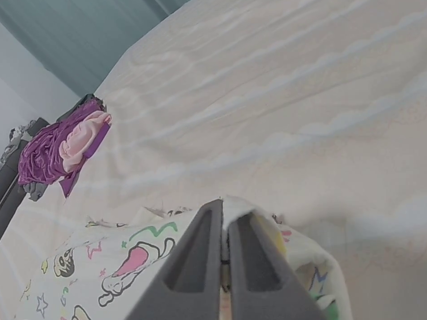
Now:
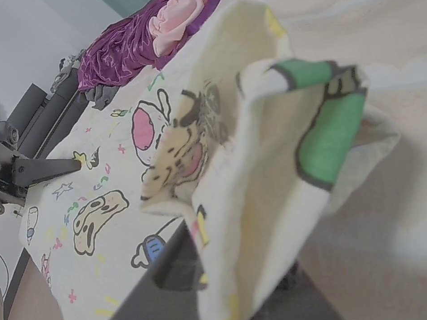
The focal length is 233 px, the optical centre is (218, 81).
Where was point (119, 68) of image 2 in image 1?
[46, 171]
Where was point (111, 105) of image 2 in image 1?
[43, 200]
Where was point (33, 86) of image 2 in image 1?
out of view
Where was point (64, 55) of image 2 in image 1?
[14, 126]
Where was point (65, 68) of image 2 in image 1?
[15, 139]
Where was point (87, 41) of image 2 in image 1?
[36, 113]
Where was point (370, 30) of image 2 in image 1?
[122, 207]
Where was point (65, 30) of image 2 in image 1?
[14, 101]
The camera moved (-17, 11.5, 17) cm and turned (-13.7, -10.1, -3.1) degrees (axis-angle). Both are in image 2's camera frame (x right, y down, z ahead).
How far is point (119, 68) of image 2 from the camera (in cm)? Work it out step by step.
In image 1: (46, 171)
Lens distortion: too large to triangulate
Estimated depth ≈ 50.1 cm
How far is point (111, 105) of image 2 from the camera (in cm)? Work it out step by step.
In image 1: (43, 200)
Lens distortion: too large to triangulate
Estimated depth ≈ 50.5 cm
